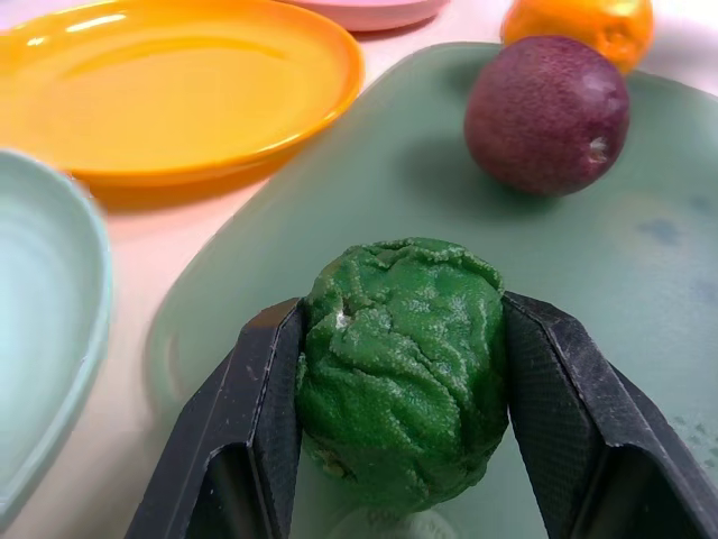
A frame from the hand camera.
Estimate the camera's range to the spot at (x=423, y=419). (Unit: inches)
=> roughly 3.1 inches
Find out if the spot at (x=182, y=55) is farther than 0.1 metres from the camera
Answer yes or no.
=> yes
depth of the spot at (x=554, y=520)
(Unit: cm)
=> roughly 7.1 centimetres
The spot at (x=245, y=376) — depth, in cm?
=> roughly 7.1 centimetres
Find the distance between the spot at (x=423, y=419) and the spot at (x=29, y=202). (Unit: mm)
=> roughly 172 millimetres
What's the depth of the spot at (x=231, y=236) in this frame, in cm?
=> roughly 17.2 centimetres
